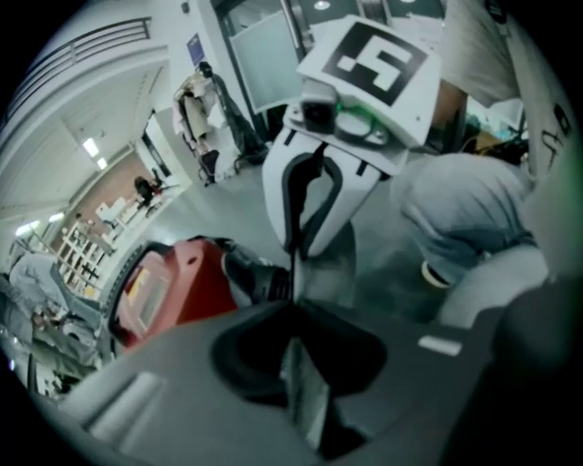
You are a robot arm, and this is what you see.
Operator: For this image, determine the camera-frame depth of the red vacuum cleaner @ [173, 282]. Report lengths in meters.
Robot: 0.111 m
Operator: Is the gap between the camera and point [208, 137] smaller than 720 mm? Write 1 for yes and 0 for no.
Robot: 0
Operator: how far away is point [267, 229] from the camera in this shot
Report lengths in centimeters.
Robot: 75.7 cm
